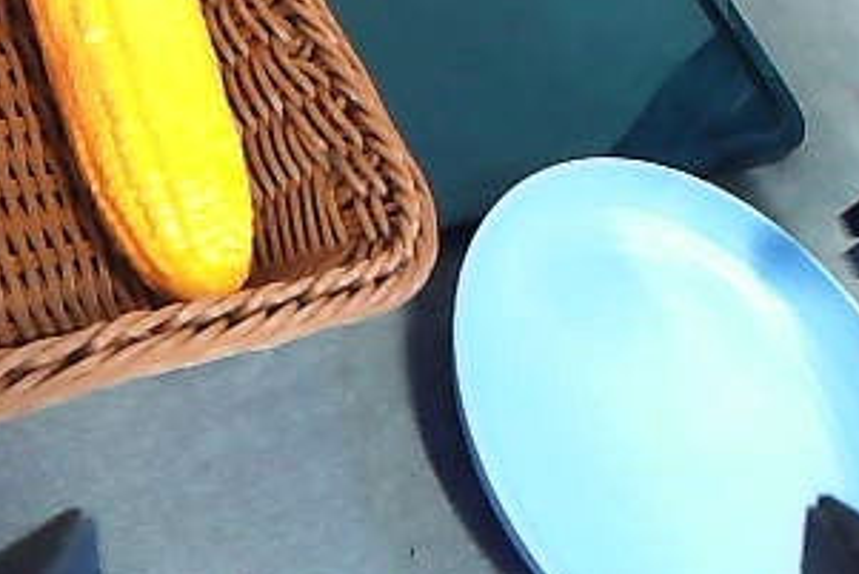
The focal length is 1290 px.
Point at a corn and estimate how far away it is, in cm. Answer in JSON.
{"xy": [121, 24], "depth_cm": 35.0}
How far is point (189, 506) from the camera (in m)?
0.35
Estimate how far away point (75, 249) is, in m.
0.36
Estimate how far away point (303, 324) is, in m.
0.32
